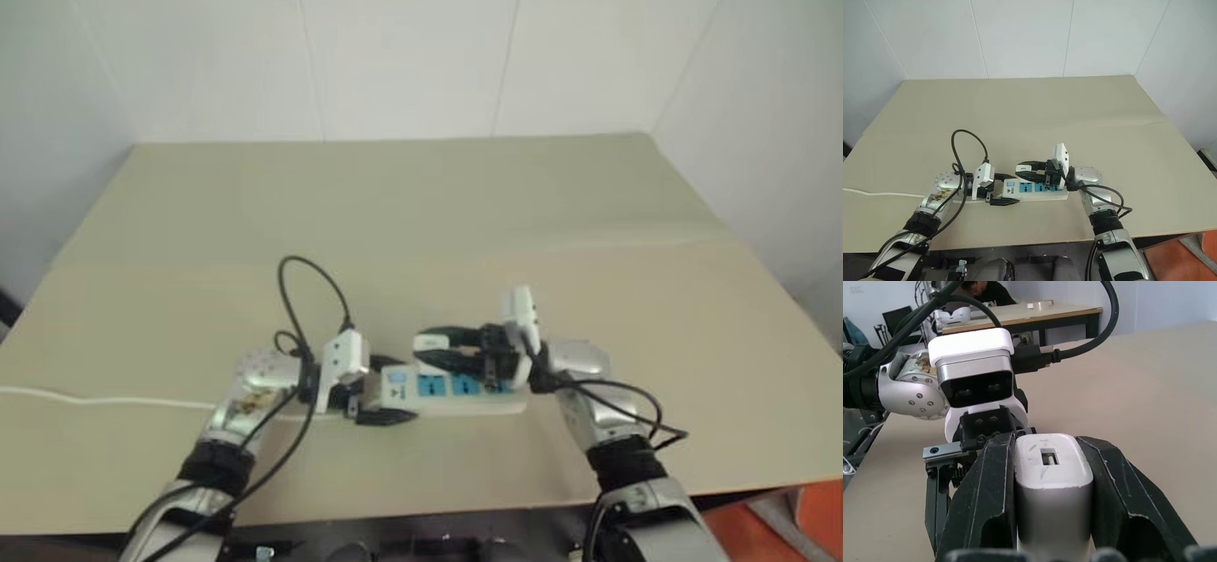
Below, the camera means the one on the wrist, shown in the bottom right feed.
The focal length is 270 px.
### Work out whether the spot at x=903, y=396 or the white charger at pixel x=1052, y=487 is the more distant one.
the spot at x=903, y=396

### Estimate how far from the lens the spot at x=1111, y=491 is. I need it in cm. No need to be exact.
6 centimeters

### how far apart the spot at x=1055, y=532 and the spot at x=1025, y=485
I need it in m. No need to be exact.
0.02 meters

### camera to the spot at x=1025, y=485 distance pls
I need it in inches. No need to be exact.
3 inches

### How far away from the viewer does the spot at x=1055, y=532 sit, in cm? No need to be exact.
8 centimeters

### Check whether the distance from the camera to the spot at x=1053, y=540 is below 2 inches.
nope

